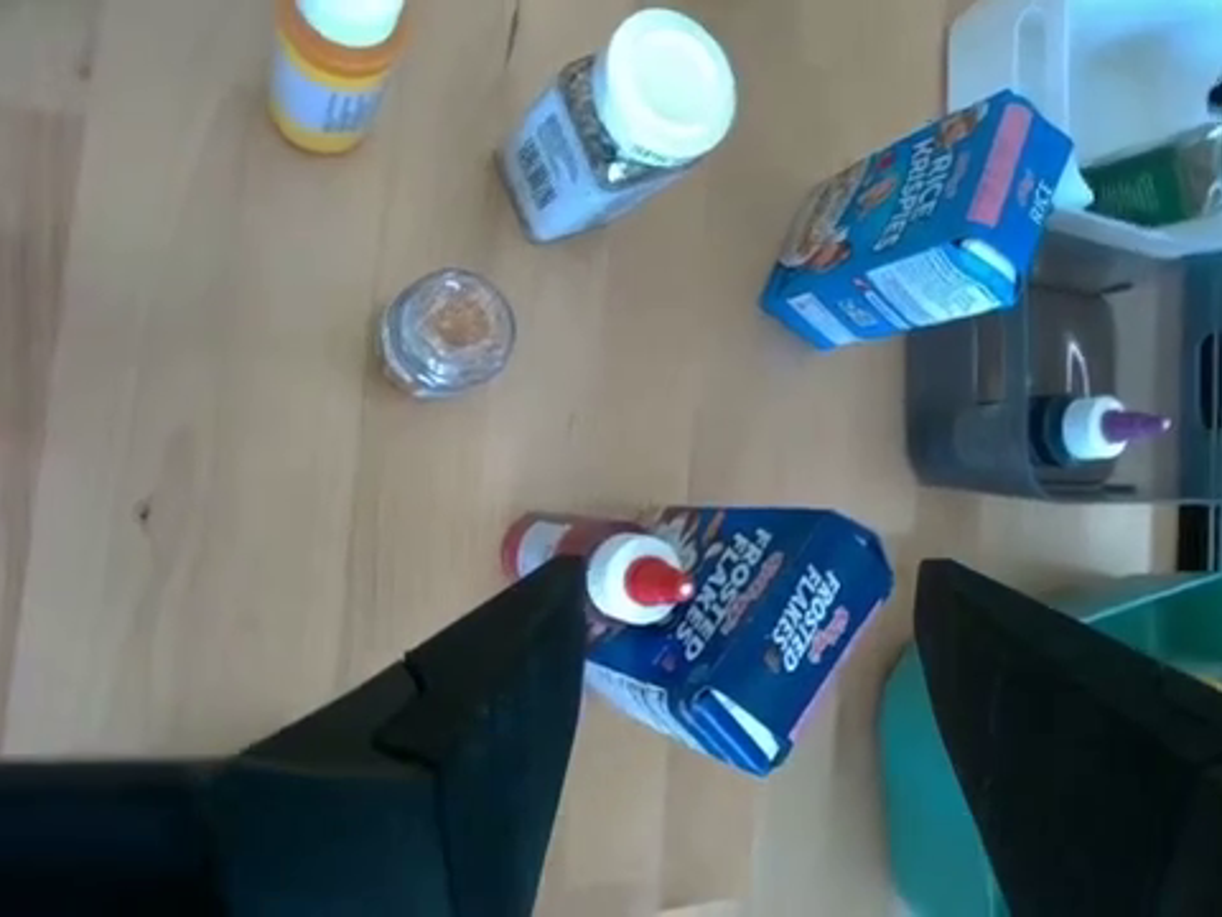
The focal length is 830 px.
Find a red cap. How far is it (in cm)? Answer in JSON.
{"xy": [655, 584], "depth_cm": 25.1}
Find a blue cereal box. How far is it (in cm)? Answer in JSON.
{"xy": [917, 230], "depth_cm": 31.3}
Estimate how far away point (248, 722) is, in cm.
28.6
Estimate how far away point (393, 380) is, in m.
0.31
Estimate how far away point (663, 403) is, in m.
0.37
